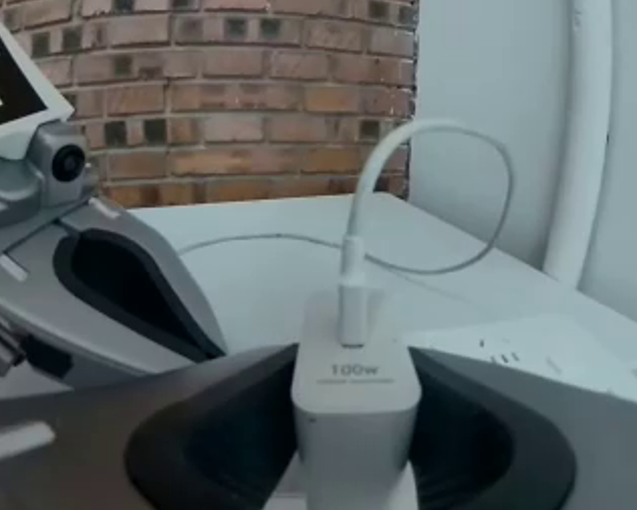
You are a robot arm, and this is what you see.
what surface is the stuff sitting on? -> a white tabletop
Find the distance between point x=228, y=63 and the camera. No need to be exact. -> 19 inches
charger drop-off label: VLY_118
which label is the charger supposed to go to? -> The charger goes to VLY_118.
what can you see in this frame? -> A white 100w charger with a cable plugged in, a white power strip, a grey device with a lens and part of a screen, a white pipe and a brick wall.
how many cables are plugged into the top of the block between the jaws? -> just one
